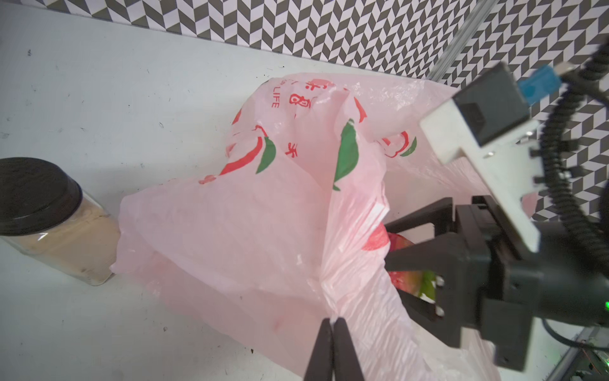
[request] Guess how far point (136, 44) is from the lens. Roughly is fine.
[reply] 35 cm
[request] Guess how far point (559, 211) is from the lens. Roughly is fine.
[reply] 12 cm
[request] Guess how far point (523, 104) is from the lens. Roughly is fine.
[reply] 10 cm
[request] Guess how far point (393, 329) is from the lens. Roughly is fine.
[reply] 10 cm
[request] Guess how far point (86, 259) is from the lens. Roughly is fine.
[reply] 16 cm
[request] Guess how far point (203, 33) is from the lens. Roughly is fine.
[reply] 42 cm
